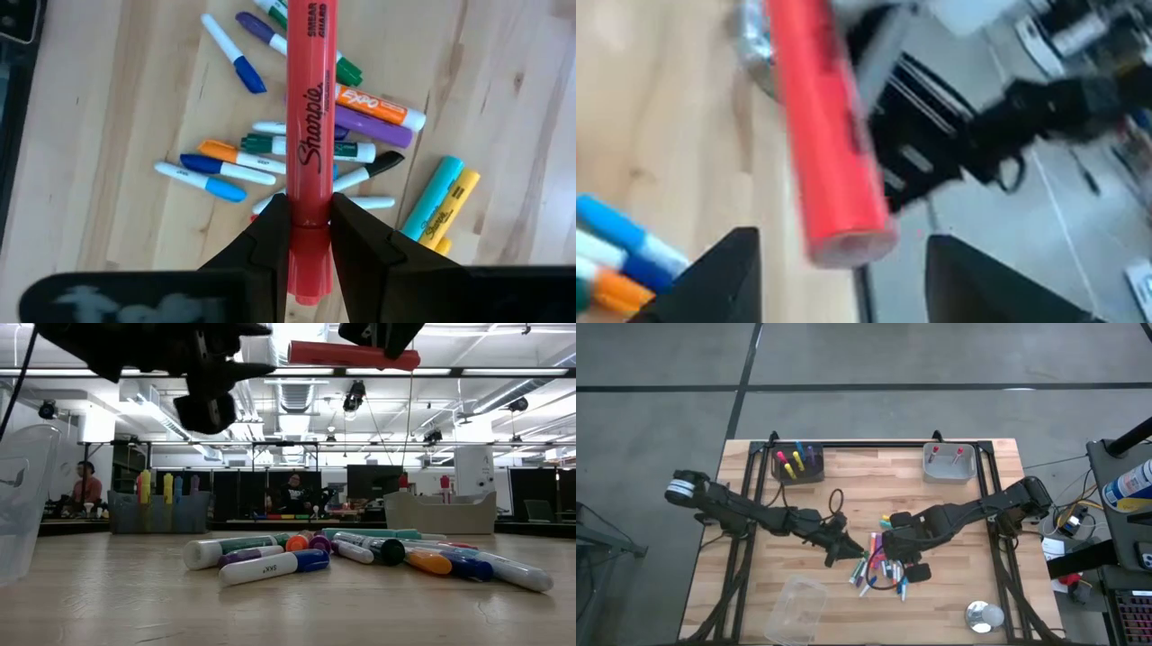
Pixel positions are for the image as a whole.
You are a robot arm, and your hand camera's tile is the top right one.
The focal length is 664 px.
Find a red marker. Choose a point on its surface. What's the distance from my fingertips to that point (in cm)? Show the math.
Where the fingertips would meet: pixel (853, 261), depth ≈ 11.0 cm
Red marker: pixel (817, 97), depth ≈ 14.5 cm
Forward = object depth − fingertip depth = 14.5 − 11.0 = 3.5 cm
Right of the fingertips ≈ -0.4 cm
Down from the fingertips ≈ -3.0 cm
Straight-line distance = √(forward² + right² + down²) = √(3.5² + (-0.4)² + (-3.0)²) = 4.6 cm
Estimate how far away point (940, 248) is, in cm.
10.0
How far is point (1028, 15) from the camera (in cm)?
552.7
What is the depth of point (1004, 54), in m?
5.14
